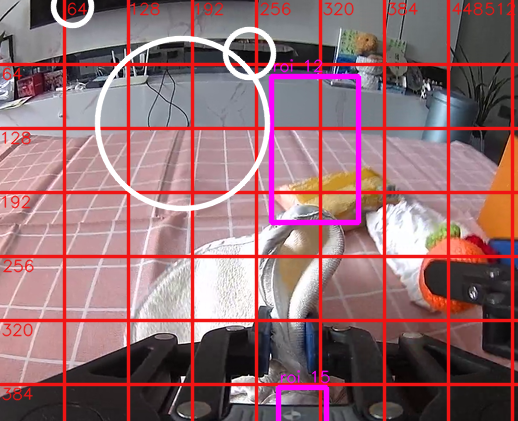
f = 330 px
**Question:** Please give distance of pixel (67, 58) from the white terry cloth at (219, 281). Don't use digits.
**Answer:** One hundred eighty-six centimetres.

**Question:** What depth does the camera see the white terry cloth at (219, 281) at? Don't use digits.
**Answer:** Sixteen centimetres.

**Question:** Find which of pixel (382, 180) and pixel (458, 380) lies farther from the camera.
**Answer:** Pixel (382, 180).

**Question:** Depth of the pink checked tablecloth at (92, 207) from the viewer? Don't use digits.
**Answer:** Thirty-two centimetres.

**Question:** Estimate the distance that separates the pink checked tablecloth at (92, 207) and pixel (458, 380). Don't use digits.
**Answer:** Thirty-five centimetres.

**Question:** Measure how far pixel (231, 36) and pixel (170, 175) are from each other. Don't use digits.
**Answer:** One hundred thirty-nine centimetres.

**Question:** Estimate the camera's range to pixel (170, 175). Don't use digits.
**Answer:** Thirty-nine centimetres.

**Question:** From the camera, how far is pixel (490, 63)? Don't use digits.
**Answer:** One hundred fifty-seven centimetres.

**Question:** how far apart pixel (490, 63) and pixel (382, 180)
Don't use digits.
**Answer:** Two hundred nine centimetres.

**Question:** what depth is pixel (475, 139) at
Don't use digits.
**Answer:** One hundred forty-nine centimetres.

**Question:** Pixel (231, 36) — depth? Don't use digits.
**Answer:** One hundred forty-nine centimetres.

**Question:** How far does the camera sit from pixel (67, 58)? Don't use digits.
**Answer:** One hundred forty-three centimetres.

